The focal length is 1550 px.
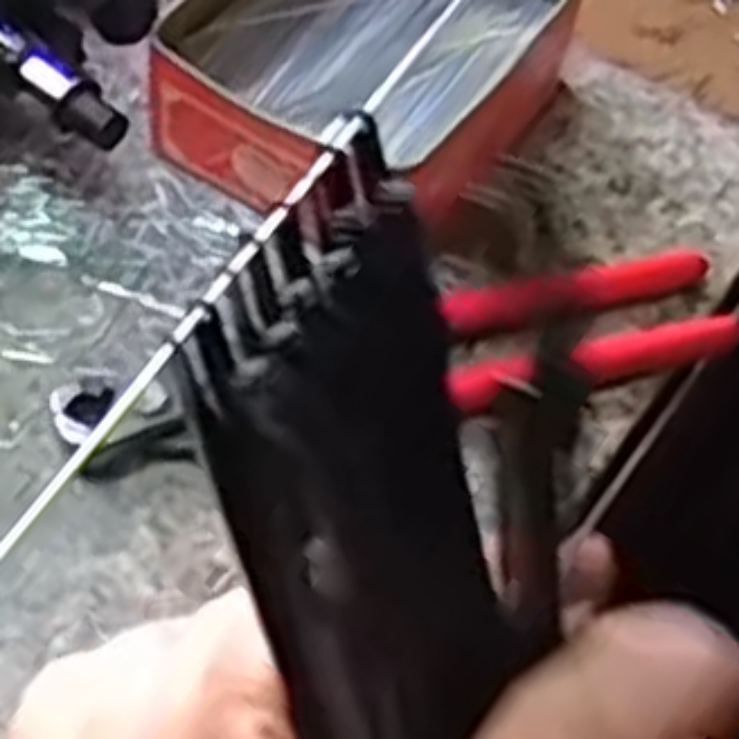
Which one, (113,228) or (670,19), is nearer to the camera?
(113,228)

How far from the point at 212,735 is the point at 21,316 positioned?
0.947ft

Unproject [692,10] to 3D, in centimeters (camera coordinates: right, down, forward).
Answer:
(12.4, -13.8, 59.0)

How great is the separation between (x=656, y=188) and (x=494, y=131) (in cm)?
5.6

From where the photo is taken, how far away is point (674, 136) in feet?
1.69

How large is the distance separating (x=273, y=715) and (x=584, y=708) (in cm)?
3.7

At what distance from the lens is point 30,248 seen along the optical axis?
18.31 inches

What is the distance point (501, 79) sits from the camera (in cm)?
49.4

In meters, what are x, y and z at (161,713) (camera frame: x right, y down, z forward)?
(-0.024, 0.040, 0.184)

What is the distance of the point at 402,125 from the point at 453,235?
41mm

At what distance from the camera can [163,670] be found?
187 millimetres

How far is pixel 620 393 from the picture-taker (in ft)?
1.48

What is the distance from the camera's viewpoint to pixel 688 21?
0.59m

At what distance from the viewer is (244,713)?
18.5 cm

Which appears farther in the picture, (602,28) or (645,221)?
(602,28)

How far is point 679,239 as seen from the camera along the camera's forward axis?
0.49 m

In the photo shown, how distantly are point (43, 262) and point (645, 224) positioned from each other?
0.19 meters

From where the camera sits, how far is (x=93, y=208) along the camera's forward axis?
18.77 inches

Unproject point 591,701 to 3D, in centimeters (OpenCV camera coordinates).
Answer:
(2.6, 3.9, 18.7)

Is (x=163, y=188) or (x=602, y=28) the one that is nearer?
(x=163, y=188)

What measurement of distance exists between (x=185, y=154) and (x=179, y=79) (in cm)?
3.3
